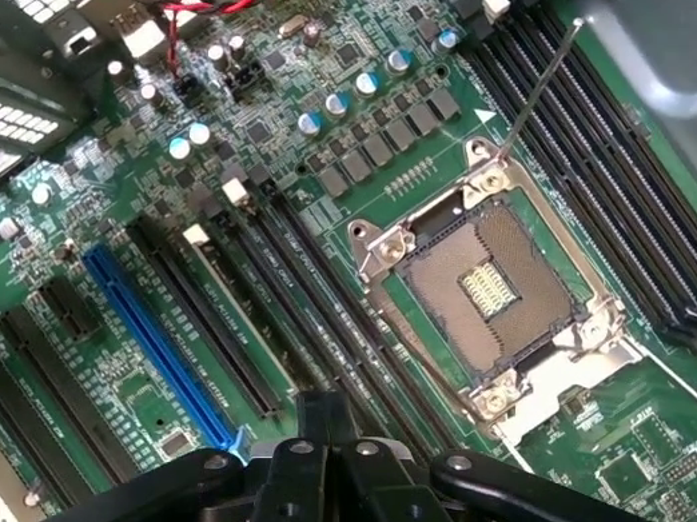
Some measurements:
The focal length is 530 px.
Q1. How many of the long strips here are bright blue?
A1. Just one

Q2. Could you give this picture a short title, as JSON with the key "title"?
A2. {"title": "Gripper Poised Above a Computer Motherboard"}

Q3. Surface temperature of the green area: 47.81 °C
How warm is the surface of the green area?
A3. The surface of the green area is at 47.81 °C.

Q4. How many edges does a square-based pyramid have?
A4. Eight edges

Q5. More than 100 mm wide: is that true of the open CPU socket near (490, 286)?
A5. Nope

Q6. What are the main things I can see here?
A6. Circuit board, CPU socket, long slots, capacitors, black gripper, red wires

